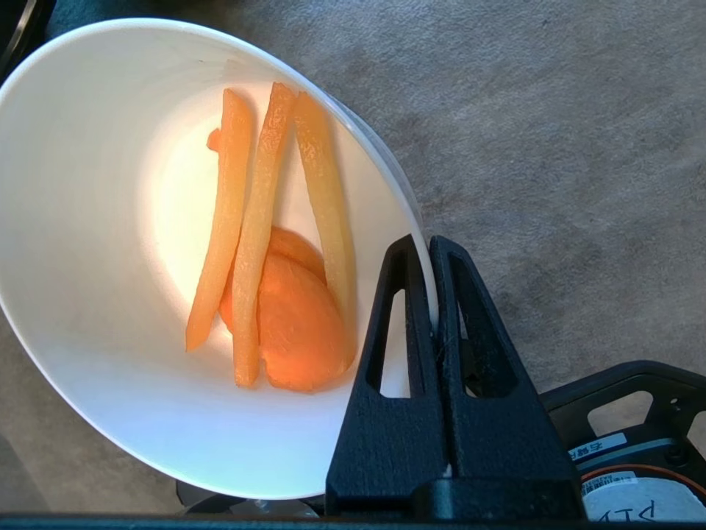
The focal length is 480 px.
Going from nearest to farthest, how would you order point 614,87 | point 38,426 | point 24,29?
point 24,29, point 614,87, point 38,426

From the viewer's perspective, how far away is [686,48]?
60.9 cm

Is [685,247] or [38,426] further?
[38,426]

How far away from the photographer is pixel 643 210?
67.4 cm

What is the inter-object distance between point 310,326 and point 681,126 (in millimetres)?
718

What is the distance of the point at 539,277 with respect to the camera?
2.425ft

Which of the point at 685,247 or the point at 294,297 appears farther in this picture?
the point at 685,247

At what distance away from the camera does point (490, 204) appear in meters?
0.729

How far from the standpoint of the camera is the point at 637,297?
70.9 centimetres

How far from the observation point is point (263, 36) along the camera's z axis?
0.736 metres

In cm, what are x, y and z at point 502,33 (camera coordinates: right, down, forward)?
(21.5, -33.0, 66.1)

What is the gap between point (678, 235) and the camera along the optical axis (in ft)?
2.200

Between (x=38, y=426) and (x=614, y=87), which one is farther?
(x=38, y=426)

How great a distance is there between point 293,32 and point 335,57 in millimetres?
76

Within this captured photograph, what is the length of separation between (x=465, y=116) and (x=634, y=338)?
445 mm

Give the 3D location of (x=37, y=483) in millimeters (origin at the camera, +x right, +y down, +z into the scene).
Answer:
(-704, 491, 1111)

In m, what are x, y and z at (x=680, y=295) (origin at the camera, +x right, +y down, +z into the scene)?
(0.507, 0.047, 0.691)

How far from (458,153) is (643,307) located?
0.379 meters

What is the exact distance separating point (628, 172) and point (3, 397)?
127.8 cm

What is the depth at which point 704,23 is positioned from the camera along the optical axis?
597mm

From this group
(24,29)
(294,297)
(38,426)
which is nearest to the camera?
(294,297)

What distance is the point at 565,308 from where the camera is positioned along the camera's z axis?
74.3 centimetres

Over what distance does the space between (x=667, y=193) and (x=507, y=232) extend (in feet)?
0.772
